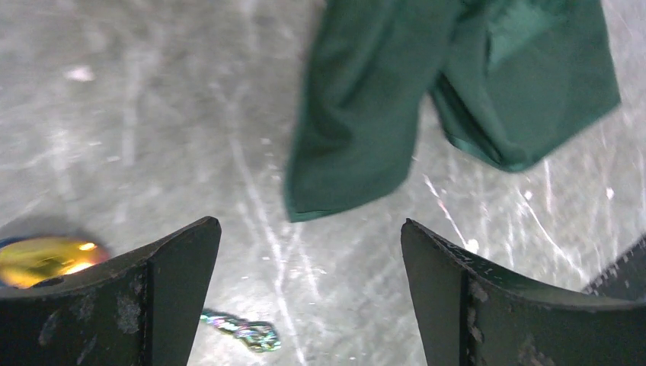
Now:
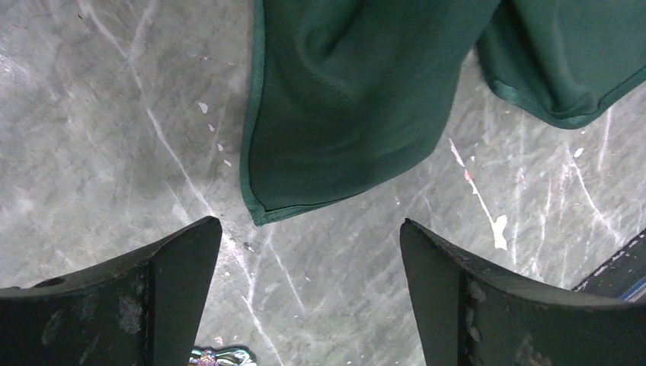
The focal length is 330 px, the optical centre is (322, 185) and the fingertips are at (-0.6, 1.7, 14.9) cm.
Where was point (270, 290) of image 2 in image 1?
[294, 276]
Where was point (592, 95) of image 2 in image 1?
[525, 151]
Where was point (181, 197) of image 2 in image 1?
[244, 197]
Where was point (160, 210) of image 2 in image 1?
[230, 204]
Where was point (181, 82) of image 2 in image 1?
[254, 126]
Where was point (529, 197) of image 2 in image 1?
[493, 227]
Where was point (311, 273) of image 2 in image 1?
[325, 267]
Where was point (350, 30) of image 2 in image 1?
[355, 97]
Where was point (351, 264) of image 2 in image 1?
[355, 264]
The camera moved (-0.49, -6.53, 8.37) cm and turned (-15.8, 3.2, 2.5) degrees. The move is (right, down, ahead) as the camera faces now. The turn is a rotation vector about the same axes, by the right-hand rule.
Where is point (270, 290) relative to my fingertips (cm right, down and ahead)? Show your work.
Match in image 1: (294, 276)
Lens distortion: small
With the camera's turn undone = (294, 276) rotated by (15.8, -3.2, -2.5) degrees = (279, 185)
Shift in y = 185 - 290 = -105 px
Pixels from centre = 185 - 185 = 0 px
Depth = (focal length * move down - pixels from centre * move ahead) / shift = (330 * (-6.53) - 0 * 8.37) / (-105) = (-2154.9 - 0) / (-105) = -2154.9 / (-105) = 20.5 cm
Right of the camera = (x - centre x) * depth / focal length = (270 - 322) * 20.5 / 330 = -3.2 cm
Down from the camera = (y - centre y) * depth / focal length = (290 - 185) * 20.5 / 330 = 6.5 cm
From the fingertips = (right, down, depth) - fingertips = (-3.2, 6.5, 20.5) - (-0.6, 1.7, 14.9) = (-2.6, 4.8, 5.6) cm
Between the fingers? no
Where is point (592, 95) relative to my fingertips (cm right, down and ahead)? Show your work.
Match in image 1: (525, 151)
Lens distortion: small
With the camera's turn undone = (525, 151) rotated by (15.8, -3.2, -2.5) degrees = (510, 48)
Shift in x = 510 - 592 = -82 px
Pixels from centre = 510 - 322 = 188 px
Depth = (focal length * move right - pixels from centre * move ahead) / shift = (330 * (-0.49) - 188 * 8.37) / (-82) = (-161.7 - 1573.56) / (-82) = -1735.26 / (-82) = 21.2 cm
Right of the camera ≈ 17.6 cm
Down from the camera ≈ -5.8 cm
From the fingertips = (right, down, depth) - fingertips = (17.6, -5.8, 21.2) - (-0.6, 1.7, 14.9) = (18.2, -7.5, 6.3) cm
Between the fingers? no
